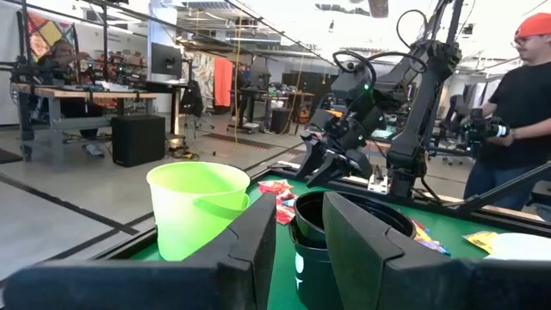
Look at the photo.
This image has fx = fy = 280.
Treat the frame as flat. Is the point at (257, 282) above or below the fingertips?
Below.
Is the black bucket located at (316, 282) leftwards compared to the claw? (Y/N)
N
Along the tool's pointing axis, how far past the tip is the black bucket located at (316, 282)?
Approximately 15 cm.
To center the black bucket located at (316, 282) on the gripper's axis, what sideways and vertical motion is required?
3 cm right, then 18 cm down.
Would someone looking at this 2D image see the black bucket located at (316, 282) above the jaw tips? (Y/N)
N.
